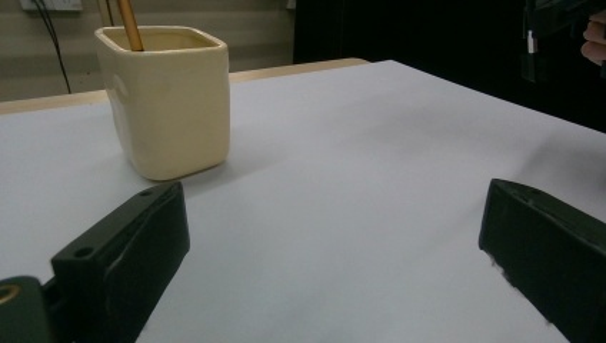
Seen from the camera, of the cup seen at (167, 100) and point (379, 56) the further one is point (379, 56).
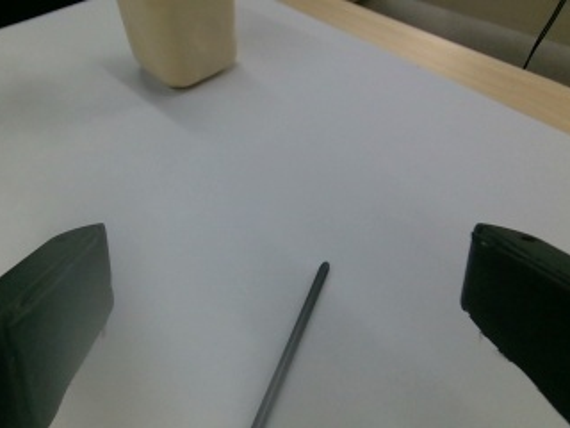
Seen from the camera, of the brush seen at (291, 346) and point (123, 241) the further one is point (123, 241).
